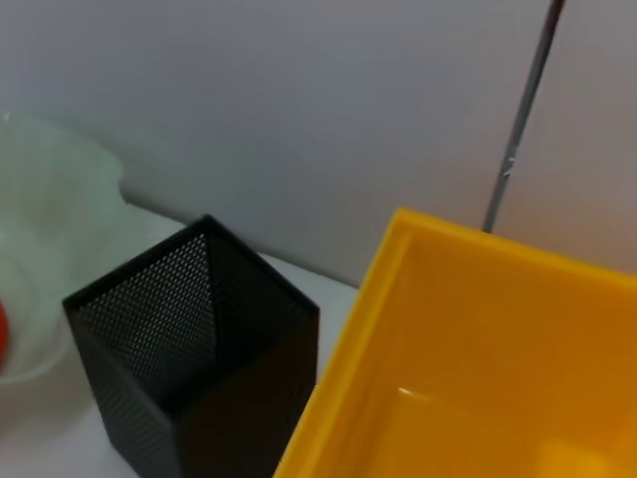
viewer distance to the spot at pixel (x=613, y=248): 34.5 cm
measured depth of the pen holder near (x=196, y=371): 37.3 cm
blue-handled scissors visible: nope
